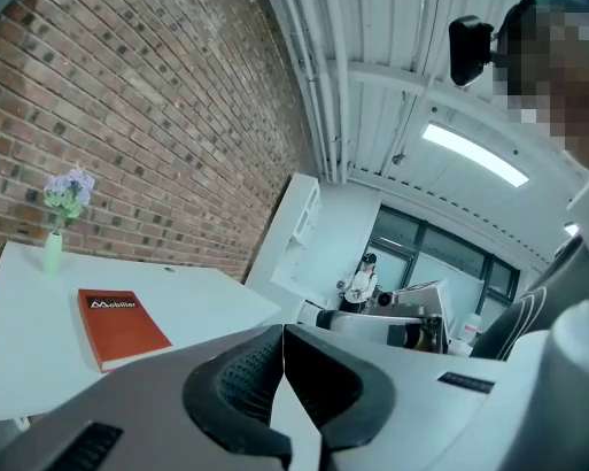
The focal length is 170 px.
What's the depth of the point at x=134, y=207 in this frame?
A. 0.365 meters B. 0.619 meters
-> B
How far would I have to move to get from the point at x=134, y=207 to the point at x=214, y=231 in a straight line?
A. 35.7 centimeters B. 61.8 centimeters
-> B
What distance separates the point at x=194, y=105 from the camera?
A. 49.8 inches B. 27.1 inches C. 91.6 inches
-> B
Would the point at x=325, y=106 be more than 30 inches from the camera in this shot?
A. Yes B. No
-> A
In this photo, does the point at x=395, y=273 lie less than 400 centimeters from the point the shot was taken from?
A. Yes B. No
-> A
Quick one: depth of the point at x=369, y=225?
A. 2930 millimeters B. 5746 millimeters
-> A
